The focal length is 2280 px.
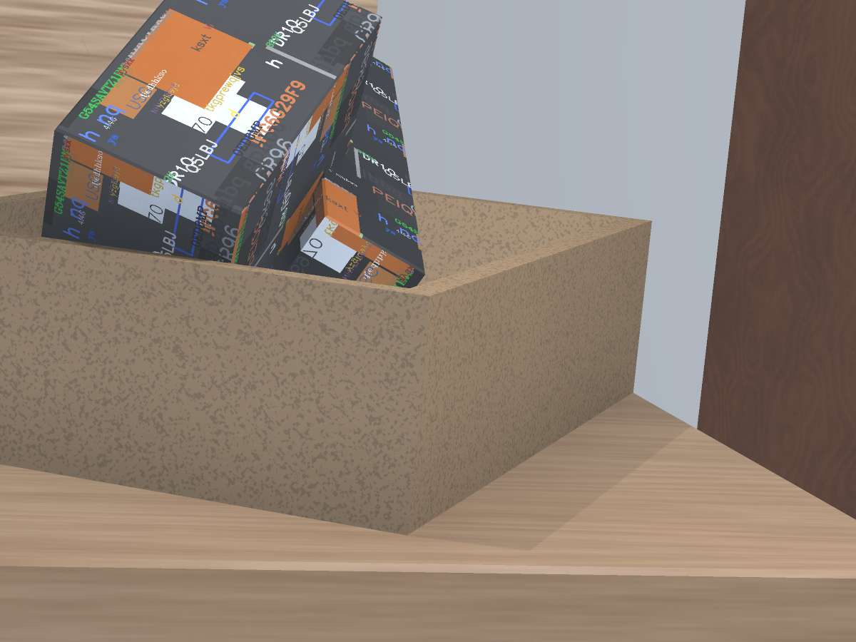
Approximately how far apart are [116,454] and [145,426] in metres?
0.014

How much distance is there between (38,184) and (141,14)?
0.125m

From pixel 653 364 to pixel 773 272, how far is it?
11.510ft

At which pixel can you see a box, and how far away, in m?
(212,128), 0.735 m

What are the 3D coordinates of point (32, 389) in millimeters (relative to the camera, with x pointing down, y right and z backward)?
(22, -128, -738)

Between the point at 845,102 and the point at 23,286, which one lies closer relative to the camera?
the point at 23,286

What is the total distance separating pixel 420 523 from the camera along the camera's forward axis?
71.4cm

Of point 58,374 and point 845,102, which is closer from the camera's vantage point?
point 58,374

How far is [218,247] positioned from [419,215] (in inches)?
10.92

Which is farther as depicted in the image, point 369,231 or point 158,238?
point 369,231

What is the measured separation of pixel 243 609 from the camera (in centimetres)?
65.6

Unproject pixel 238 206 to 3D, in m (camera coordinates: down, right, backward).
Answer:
(-0.036, -0.059, -0.714)

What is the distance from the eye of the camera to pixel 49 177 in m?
0.736

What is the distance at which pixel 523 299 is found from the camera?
0.794m

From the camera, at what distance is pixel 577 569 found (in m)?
0.684

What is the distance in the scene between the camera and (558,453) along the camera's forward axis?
2.772ft

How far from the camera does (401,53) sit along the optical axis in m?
5.272

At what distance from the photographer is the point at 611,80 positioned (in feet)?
16.053
